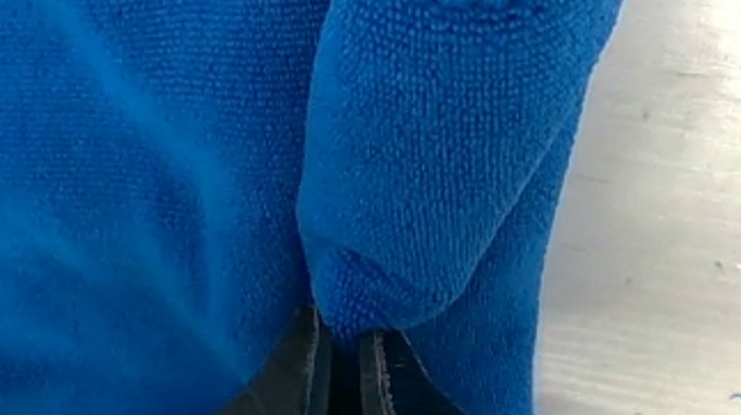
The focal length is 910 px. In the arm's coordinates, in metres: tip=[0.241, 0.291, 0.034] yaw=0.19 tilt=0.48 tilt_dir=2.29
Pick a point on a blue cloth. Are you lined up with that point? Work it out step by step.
Blue cloth: pixel (79, 14)
Going straight down, the gripper lands at: (373, 277)
Error right in the image ≈ -0.047 m
Error up in the image ≈ 0.049 m
Image right, in the arm's axes = (cos(yaw), sin(yaw)) = (cos(0.19), sin(0.19)) = (0.982, 0.189)
Image up, in the arm's axes = (-sin(yaw), cos(yaw)) = (-0.189, 0.982)
Move = error right · image right + error up · image up = -0.047 · (0.982, 0.189) + 0.049 · (-0.189, 0.982) = (-0.055, 0.039) m
Target = tip + move = (0.241, 0.291) + (-0.055, 0.039) = (0.186, 0.330) m
Distance to move = √((-0.055)² + 0.039²) = 0.067 m
Lined up (within 0.02 m)? 0.067 ≥ 0.02, so no
